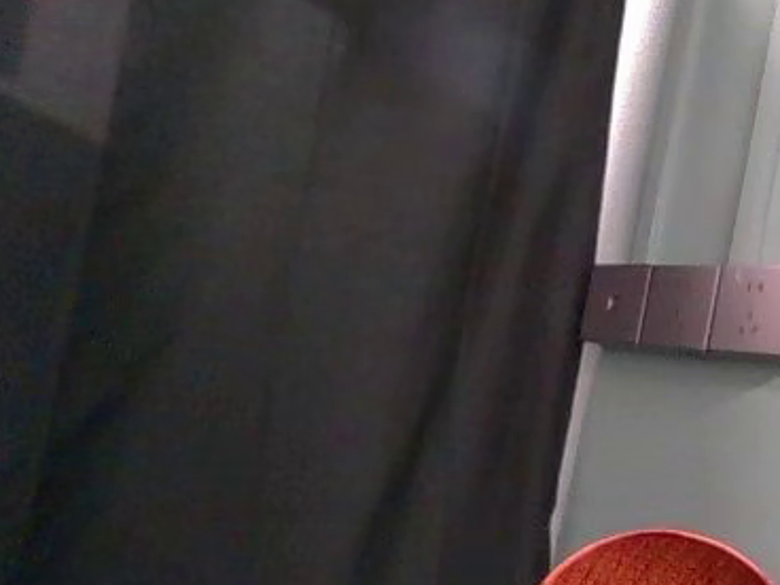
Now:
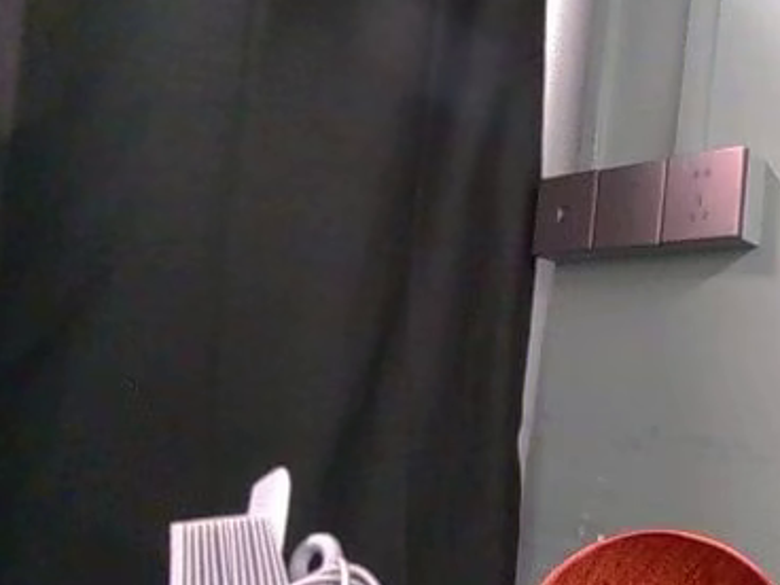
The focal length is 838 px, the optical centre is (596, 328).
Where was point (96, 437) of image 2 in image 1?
[147, 502]
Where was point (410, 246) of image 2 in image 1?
[460, 325]
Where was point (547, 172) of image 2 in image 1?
[601, 259]
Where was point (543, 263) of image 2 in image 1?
[590, 347]
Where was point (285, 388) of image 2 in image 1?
[329, 461]
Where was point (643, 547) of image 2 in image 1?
on the gripper
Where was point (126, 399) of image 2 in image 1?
[178, 466]
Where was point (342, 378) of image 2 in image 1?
[384, 453]
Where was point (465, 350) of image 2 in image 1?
[506, 430]
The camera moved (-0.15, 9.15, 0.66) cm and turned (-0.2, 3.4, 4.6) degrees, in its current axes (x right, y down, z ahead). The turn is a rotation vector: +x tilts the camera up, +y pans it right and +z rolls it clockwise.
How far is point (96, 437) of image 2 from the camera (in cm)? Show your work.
Match in image 1: (147, 502)
Lens distortion: small
Without the rotation = (147, 502) rotated by (0.2, -3.4, -4.6) degrees = (97, 543)
Parallax in y = 543 - 437 = 106 px
Pixels from centre = 543 - 328 = 215 px
Depth = (focal length * move down - pixels from centre * move ahead) / parallax = (838 * 9.15 - 215 * 0.66) / 106 = (7667.7 - 141.9) / 106 = 7525.8 / 106 = 71.0 cm
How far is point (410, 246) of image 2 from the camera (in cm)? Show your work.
Match in image 1: (460, 325)
Lens distortion: small
Without the rotation = (460, 325) rotated by (0.2, -3.4, -4.6) degrees = (409, 335)
Parallax in y = 335 - 246 = 89 px
Pixels from centre = 335 - 328 = 7 px
Depth = (focal length * move down - pixels from centre * move ahead) / parallax = (838 * 9.15 - 7 * 0.66) / 89 = (7667.7 - 4.62) / 89 = 7663.08 / 89 = 86.1 cm
